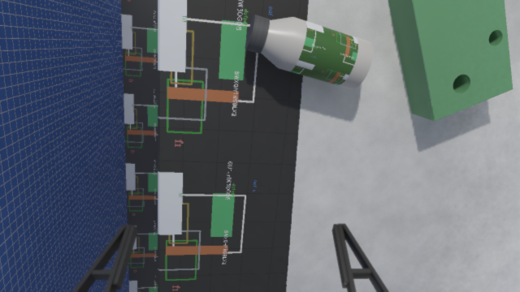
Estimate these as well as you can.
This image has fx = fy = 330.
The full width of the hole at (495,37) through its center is 1.4 cm.
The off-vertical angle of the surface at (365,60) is 79°.
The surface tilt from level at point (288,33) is 31°.
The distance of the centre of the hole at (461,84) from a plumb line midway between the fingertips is 23.4 cm.
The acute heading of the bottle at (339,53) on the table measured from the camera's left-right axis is 16°.
